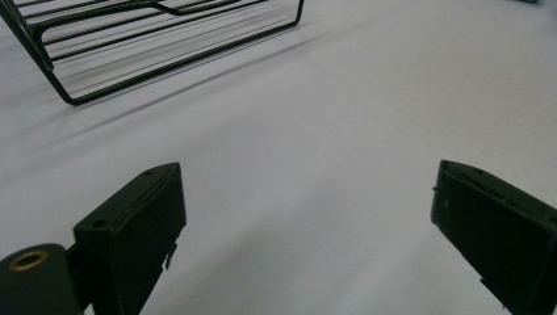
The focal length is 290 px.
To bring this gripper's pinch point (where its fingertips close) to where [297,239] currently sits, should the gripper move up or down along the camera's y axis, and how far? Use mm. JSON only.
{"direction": "down", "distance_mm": 34}

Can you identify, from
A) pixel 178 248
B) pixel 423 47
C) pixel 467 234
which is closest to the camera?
pixel 467 234

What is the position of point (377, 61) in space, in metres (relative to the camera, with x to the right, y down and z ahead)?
(0.085, -0.084, 0.246)

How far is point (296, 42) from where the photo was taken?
0.826ft

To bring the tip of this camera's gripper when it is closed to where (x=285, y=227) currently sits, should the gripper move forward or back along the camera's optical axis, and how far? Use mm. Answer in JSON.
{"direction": "forward", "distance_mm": 34}

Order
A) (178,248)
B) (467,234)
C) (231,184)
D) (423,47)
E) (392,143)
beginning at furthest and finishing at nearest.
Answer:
(423,47), (392,143), (231,184), (178,248), (467,234)

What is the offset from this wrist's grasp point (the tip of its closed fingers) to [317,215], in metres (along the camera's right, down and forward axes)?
(0.011, 0.024, 0.039)

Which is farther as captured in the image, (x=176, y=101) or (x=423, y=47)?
(x=423, y=47)

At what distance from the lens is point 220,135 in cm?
18.0

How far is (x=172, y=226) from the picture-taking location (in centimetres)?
8.7

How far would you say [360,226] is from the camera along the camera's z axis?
0.151 m

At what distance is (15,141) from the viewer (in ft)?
0.541

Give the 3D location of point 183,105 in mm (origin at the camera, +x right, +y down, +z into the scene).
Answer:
(-65, -36, 194)

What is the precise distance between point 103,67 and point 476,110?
28.3 centimetres

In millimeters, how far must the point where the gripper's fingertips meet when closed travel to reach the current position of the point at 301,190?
49

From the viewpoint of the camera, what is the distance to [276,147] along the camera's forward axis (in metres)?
0.178

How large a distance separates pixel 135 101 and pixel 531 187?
261 millimetres

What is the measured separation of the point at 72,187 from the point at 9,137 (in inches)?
2.28

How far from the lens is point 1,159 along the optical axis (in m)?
0.157

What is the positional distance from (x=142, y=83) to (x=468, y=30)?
318mm

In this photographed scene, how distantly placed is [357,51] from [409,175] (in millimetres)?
130

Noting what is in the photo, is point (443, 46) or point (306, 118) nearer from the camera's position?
point (306, 118)

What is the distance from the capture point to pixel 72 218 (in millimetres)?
140

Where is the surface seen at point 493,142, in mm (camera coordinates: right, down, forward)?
(149, -11, 197)

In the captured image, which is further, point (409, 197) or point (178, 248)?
point (409, 197)

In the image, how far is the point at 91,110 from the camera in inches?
7.25

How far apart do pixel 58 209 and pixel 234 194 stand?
88mm
